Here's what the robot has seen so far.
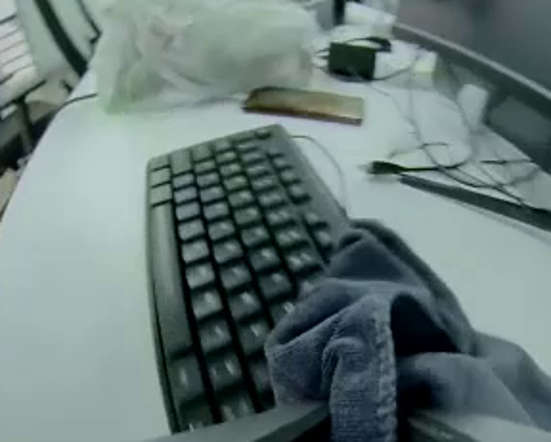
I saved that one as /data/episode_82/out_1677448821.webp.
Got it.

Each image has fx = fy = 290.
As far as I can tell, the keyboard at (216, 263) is 0.168 metres from the camera.
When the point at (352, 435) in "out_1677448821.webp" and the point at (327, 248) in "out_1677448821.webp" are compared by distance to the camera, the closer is the point at (352, 435) in "out_1677448821.webp".
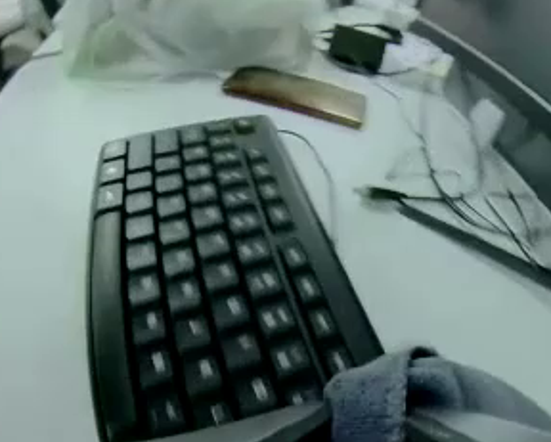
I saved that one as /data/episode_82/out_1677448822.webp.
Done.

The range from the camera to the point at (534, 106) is 0.140 metres.
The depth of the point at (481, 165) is 0.278 metres.
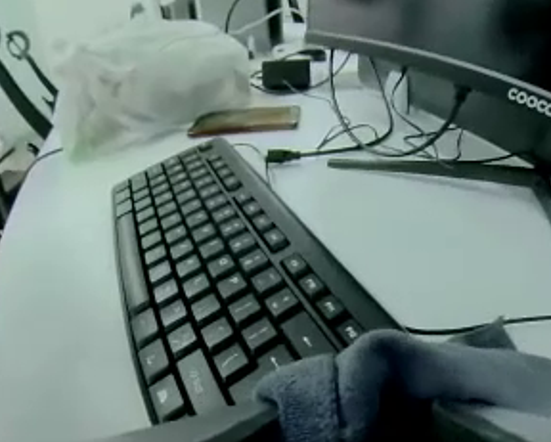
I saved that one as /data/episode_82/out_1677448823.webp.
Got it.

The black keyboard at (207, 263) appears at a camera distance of 0.195 metres.
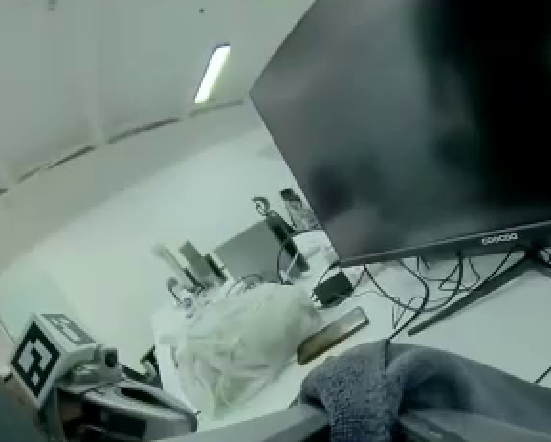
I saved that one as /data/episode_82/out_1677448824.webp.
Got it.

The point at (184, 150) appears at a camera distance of 4.476 metres.
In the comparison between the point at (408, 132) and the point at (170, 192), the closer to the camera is the point at (408, 132).
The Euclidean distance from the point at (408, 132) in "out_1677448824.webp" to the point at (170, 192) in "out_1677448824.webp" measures 4.254 metres.
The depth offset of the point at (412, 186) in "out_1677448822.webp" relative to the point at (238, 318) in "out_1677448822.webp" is 0.108 metres.
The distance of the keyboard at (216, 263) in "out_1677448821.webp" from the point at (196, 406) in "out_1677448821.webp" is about 0.077 metres.
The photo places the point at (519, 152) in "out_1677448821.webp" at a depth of 0.291 metres.
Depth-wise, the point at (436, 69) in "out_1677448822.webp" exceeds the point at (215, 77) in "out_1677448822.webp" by 0.053 metres.
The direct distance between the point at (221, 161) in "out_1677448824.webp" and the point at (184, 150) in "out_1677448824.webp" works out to 0.566 metres.
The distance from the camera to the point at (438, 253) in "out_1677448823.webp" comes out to 0.188 metres.
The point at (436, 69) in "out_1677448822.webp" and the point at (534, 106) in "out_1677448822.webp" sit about 0.311 metres from each other.
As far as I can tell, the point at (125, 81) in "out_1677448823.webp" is 0.405 metres from the camera.
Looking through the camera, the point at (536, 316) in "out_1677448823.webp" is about 0.126 metres away.
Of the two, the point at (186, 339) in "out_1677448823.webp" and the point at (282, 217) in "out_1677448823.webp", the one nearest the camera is the point at (186, 339) in "out_1677448823.webp".
